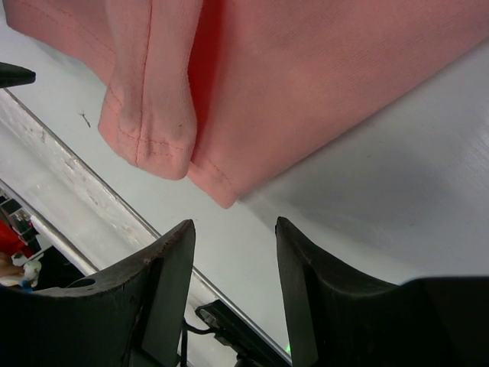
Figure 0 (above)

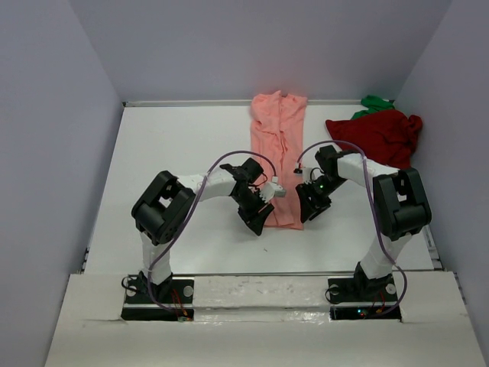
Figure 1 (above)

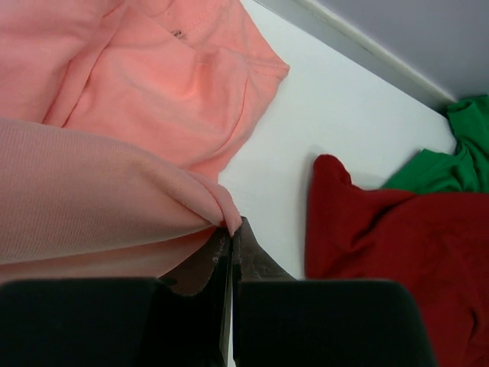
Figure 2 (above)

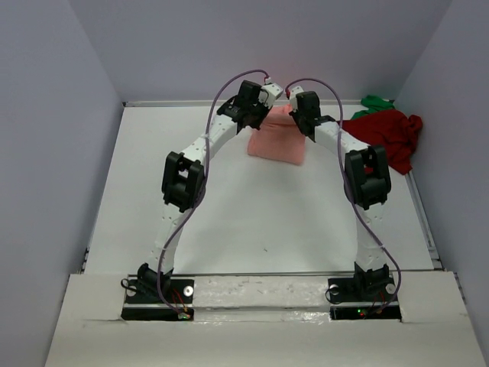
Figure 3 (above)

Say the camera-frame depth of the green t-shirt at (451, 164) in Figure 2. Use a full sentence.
The z-distance from the camera to the green t-shirt at (451, 164) in Figure 2 is 0.316 m.
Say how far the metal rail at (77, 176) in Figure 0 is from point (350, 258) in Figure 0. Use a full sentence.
Between the metal rail at (77, 176) in Figure 0 and point (350, 258) in Figure 0, the distance is 0.290 m.
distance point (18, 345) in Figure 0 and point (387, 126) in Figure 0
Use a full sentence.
Point (18, 345) in Figure 0 and point (387, 126) in Figure 0 are 0.109 m apart.
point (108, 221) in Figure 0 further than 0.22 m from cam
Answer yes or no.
Yes.
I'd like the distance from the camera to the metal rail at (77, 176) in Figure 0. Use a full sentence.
The metal rail at (77, 176) in Figure 0 lies at roughly 0.320 m from the camera.
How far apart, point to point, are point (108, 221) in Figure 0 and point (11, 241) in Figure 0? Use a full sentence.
distance from point (108, 221) in Figure 0 to point (11, 241) in Figure 0 is roughly 0.782 m
